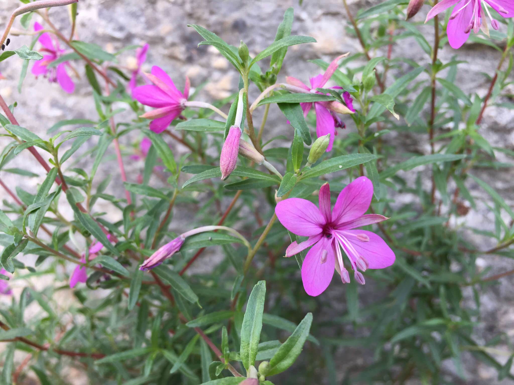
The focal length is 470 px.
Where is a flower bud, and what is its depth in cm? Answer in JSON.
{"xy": [230, 152], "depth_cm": 12.2}
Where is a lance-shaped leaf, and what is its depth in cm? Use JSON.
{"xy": [253, 325], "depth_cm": 12.3}
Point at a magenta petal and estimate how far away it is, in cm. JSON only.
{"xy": [318, 269], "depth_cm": 12.9}
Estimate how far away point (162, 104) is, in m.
0.155
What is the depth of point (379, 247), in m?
0.133
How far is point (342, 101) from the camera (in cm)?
13.9
